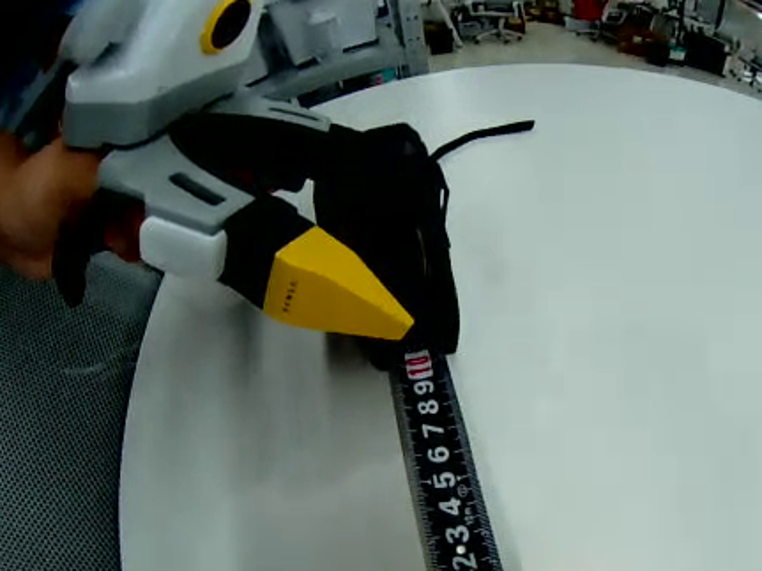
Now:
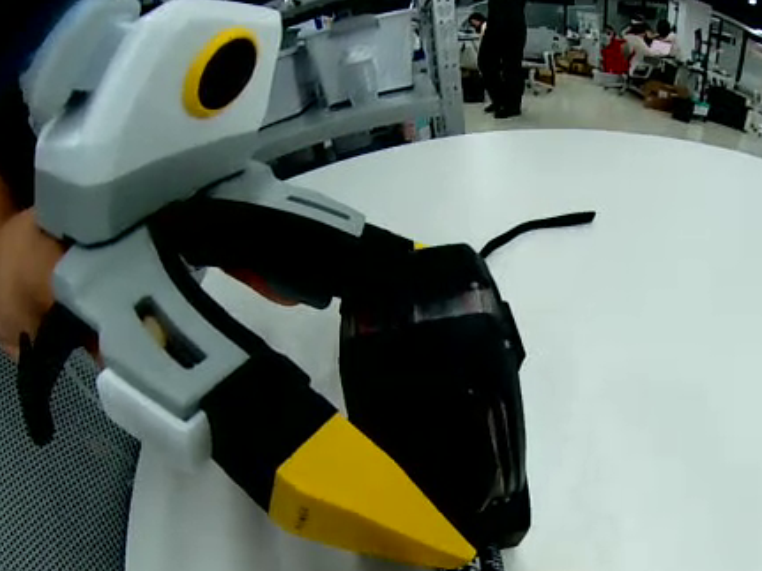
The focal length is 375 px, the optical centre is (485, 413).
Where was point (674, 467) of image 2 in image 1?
[604, 301]
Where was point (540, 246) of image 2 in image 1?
[490, 155]
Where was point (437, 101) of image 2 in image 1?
[401, 52]
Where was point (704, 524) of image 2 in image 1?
[637, 346]
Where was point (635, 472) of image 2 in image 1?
[568, 304]
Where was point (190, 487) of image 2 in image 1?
[186, 372]
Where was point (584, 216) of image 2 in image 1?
[528, 128]
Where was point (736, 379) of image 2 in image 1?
[665, 241]
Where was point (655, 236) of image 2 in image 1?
[594, 141]
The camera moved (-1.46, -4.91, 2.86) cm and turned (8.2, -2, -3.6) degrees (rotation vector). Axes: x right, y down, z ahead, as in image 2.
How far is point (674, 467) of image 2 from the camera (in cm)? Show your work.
In image 1: (604, 301)
Lens distortion: too large to triangulate
Depth by eye ≈ 14.5 cm
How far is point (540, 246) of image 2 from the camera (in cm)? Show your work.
In image 1: (490, 155)
Lens distortion: too large to triangulate
Depth by eye ≈ 22.4 cm
